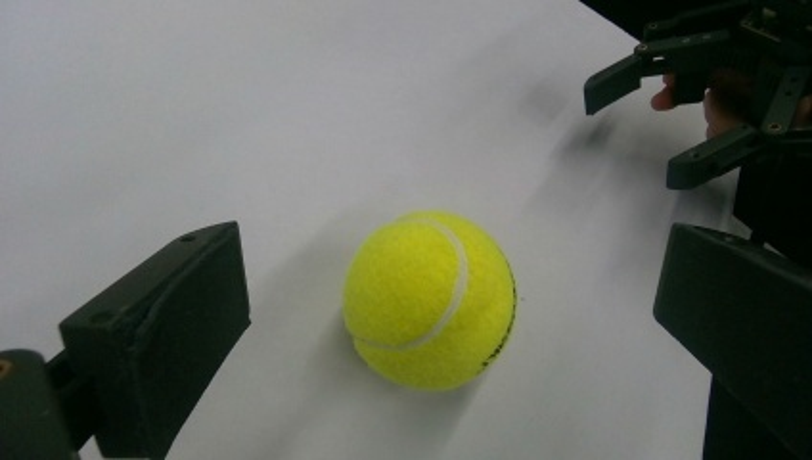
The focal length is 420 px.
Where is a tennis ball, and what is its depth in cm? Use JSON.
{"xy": [429, 288], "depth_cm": 13.2}
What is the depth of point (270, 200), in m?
0.202
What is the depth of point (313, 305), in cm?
18.2
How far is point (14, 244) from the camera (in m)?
0.158
